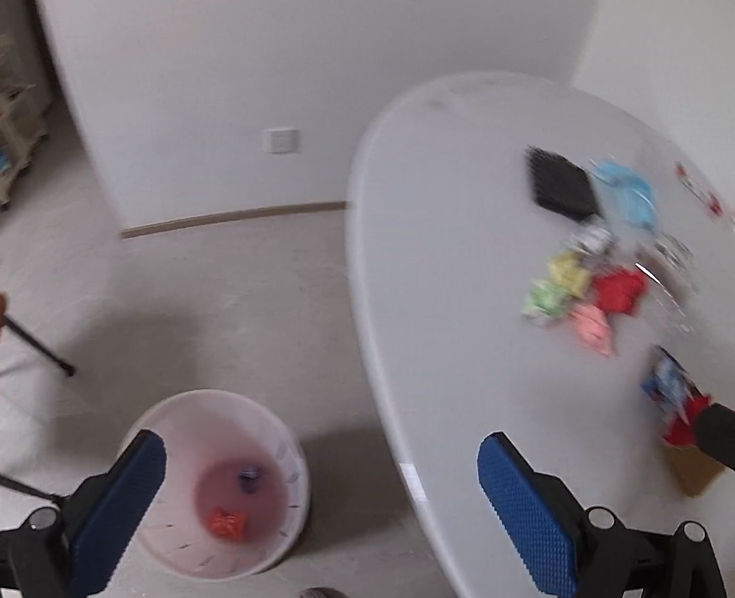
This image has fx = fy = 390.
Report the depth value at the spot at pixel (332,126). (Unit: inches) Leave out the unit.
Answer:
46.5
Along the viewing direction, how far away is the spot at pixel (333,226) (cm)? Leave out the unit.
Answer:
143.8
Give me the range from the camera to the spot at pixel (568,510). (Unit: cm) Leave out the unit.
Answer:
7.2
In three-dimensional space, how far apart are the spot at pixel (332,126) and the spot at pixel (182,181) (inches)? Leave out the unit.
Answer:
21.5
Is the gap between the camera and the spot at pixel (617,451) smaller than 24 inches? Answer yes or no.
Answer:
Yes
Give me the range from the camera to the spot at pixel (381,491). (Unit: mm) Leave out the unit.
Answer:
922
